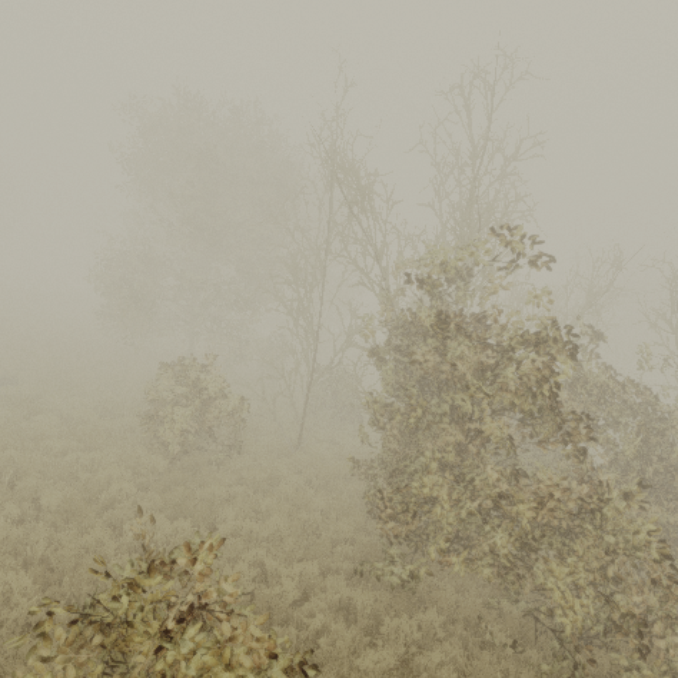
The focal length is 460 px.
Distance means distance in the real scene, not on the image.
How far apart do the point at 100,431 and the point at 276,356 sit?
1297 cm

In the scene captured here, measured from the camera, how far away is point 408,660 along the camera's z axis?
6.76 m

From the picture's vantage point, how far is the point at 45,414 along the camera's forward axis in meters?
14.1

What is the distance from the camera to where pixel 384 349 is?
32.8ft

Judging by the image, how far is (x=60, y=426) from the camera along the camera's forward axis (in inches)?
509

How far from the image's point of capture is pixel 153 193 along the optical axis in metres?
25.5

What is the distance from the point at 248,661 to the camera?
3301 millimetres

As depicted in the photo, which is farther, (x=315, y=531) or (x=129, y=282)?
(x=129, y=282)

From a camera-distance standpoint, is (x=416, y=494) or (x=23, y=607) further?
(x=416, y=494)

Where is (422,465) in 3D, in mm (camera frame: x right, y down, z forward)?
(1443, 2163, 7626)

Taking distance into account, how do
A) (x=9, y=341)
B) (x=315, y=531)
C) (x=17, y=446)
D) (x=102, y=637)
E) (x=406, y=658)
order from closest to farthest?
(x=102, y=637) → (x=406, y=658) → (x=315, y=531) → (x=17, y=446) → (x=9, y=341)

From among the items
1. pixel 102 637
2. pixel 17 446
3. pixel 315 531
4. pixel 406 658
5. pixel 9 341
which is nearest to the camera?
pixel 102 637

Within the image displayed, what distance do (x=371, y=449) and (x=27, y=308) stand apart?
3393 cm

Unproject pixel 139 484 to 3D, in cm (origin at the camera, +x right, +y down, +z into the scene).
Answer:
(-453, 336, 1082)

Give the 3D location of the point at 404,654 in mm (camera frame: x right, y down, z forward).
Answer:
(1010, 4815, 6797)

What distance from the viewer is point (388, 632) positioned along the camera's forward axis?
23.0 feet

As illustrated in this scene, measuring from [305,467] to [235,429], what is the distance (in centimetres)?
238

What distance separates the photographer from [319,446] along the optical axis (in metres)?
15.1

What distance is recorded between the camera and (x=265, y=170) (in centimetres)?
2595

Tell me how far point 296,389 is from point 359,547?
2005cm

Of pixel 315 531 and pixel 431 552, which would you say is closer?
pixel 431 552
